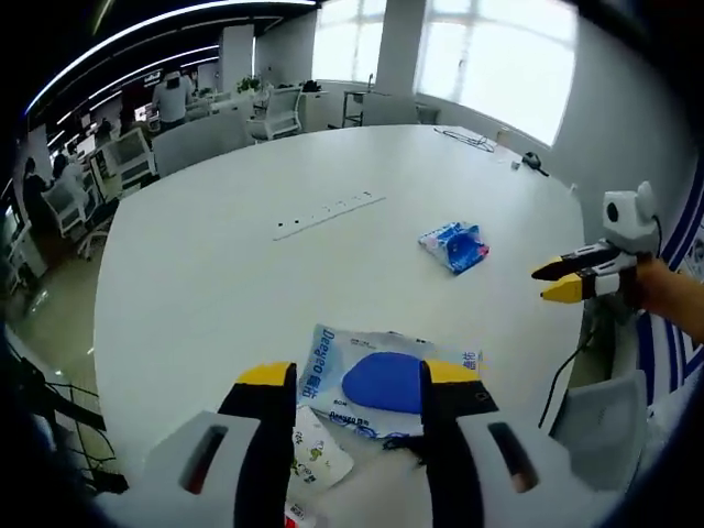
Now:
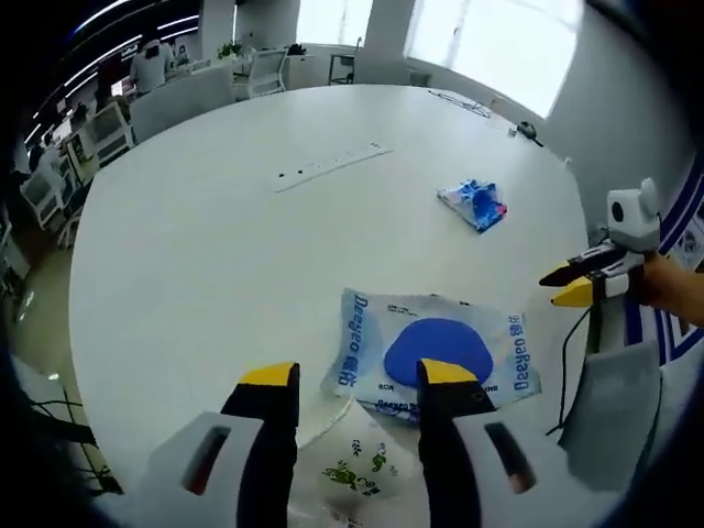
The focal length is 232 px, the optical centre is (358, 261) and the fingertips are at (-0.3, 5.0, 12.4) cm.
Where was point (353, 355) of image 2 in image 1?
[317, 375]
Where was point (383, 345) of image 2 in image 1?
[343, 370]
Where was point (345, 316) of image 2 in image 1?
[314, 344]
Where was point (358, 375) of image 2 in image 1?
[318, 391]
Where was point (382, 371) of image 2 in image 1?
[339, 390]
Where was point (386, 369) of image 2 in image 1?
[343, 388]
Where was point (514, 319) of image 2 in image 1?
[469, 356]
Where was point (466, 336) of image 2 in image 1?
[417, 369]
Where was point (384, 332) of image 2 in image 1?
[345, 360]
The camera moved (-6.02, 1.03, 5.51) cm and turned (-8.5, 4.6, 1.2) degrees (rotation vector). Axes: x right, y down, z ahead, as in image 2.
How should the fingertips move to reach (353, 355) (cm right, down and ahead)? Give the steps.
Match in image 1: (317, 375)
Lens distortion: too large to triangulate
Estimated depth ≈ 19.3 cm
Right of the camera ≈ -0.5 cm
Down from the camera ≈ 8.4 cm
Offset = (right, down, depth) − fingertips = (-0.5, 8.4, 19.3) − (-0.3, 5.0, 12.4) = (-0.2, 3.4, 6.9) cm
Is that point where the fingertips would close? no
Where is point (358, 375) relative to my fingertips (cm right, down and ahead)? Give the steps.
Match in image 1: (318, 391)
Lens distortion: too large to triangulate
Estimated depth ≈ 18.6 cm
Right of the camera ≈ 0.0 cm
Down from the camera ≈ 10.0 cm
Offset = (right, down, depth) − fingertips = (0.0, 10.0, 18.6) − (-0.3, 5.0, 12.4) = (0.3, 5.0, 6.2) cm
Is that point where the fingertips would close? no
